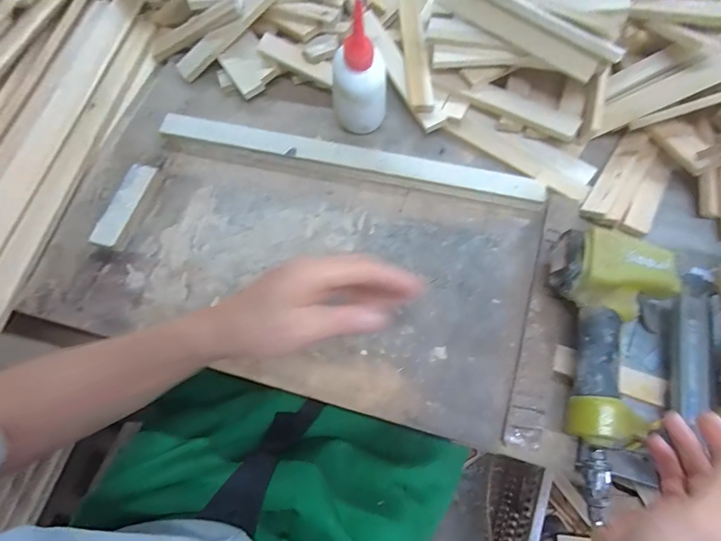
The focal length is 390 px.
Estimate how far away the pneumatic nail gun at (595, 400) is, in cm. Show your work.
Opposite edges: (564, 231), (598, 527)
Real size ≈ 27.3 cm
Apparent size = √((598 − 564)² + (527 − 231)²) = 298 px
Depth = focal length × real size / apparent size = 390 × 27.3 / 298 = 35.7 cm
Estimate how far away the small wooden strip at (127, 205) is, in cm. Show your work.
Opposite edges: (148, 165), (99, 246)
Real size ≈ 10.9 cm
Apparent size = √((148 − 99)² + (246 − 165)²) = 95 px
Depth = focal length × real size / apparent size = 390 × 10.9 / 95 = 44.7 cm
